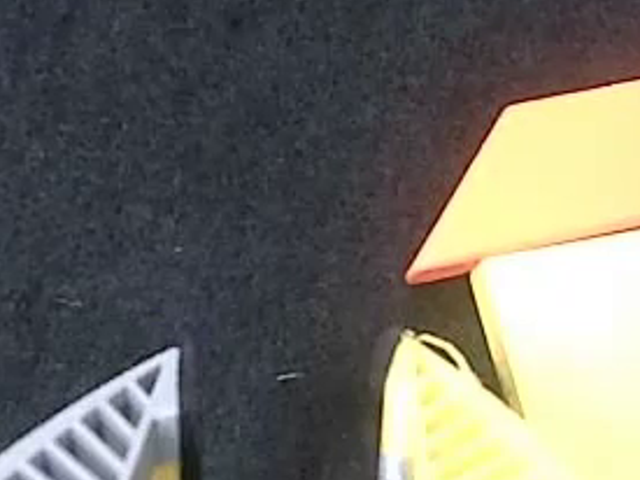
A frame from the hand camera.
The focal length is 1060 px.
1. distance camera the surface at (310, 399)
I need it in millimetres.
roughly 168 mm
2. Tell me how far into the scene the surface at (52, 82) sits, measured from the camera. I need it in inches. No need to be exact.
roughly 7 in
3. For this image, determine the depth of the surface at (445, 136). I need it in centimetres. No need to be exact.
roughly 19 cm
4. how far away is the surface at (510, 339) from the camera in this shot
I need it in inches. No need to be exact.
roughly 6 in
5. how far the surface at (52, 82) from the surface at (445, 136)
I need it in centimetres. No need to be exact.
roughly 7 cm
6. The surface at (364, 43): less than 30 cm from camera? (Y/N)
Y
